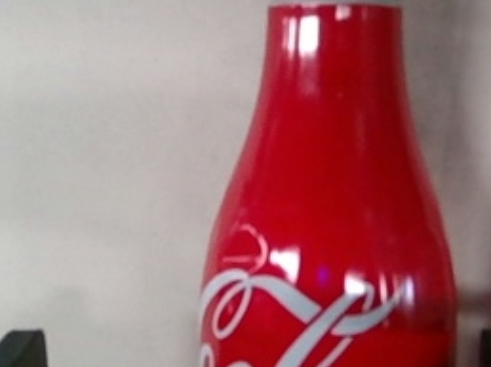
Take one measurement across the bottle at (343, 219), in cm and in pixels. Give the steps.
Physical span: about 4.5 cm
Edge pixels: (217, 219), (440, 219)
Span in pixels = 440 - 217 = 223 px
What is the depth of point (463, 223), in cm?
18.0
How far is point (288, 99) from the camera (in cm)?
14.4
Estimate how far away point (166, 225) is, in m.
0.195
